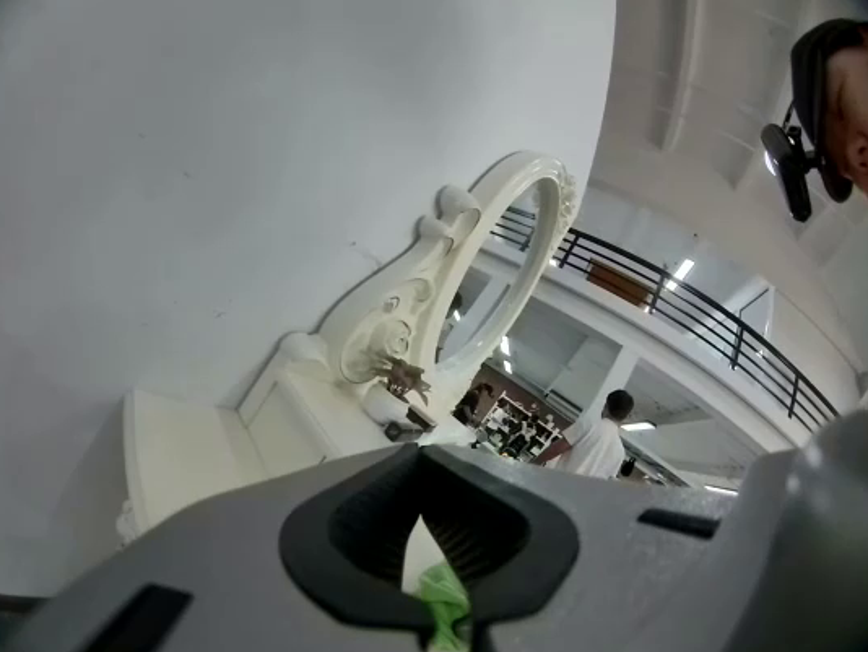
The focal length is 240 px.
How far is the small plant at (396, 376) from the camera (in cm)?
32.2
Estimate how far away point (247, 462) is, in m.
0.200
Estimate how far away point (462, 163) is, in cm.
32.5
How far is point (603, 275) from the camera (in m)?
2.705
